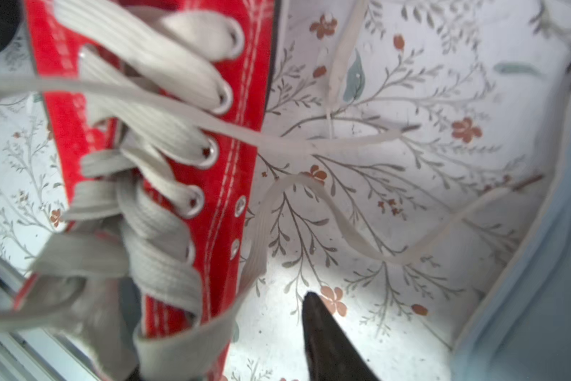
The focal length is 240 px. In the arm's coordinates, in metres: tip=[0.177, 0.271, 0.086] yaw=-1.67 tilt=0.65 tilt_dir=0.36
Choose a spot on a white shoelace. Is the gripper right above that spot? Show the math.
White shoelace: at (169, 46)
Spot straight below the gripper: (286, 262)
Gap right in the image: about -0.007 m
Gap up in the image: about 0.075 m
Image right, in the arm's axes = (cos(yaw), sin(yaw)) = (cos(-1.67), sin(-1.67)) = (-0.099, -0.995)
Image up, in the arm's axes = (-sin(yaw), cos(yaw)) = (0.995, -0.099)
Move = gap right * image right + gap up * image up = -0.007 * (-0.099, -0.995) + 0.075 * (0.995, -0.099) = (0.075, 0.000) m
Goal = tip + move = (0.177, 0.271) + (0.075, 0.000) = (0.252, 0.271) m
Length of the move = sqrt(0.075^2 + 0.000^2) = 0.075 m
Lined up (within 0.02 m)? 0.075 >= 0.02, so no
